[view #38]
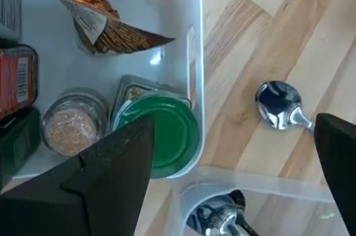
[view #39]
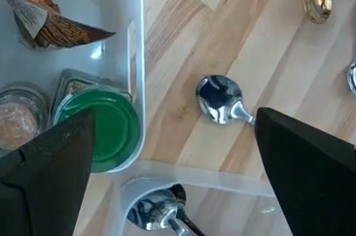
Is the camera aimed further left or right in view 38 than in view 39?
left

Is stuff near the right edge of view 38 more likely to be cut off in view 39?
no

